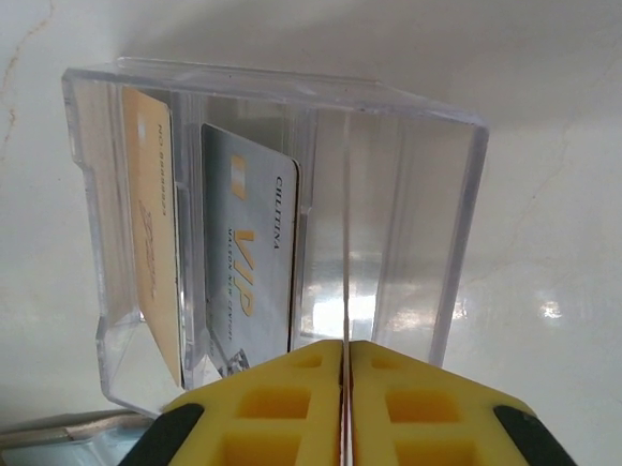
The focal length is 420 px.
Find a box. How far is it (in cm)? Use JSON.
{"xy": [394, 155], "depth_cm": 14.2}
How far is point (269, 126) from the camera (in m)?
0.144
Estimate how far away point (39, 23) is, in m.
0.147
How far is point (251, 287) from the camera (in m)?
0.126
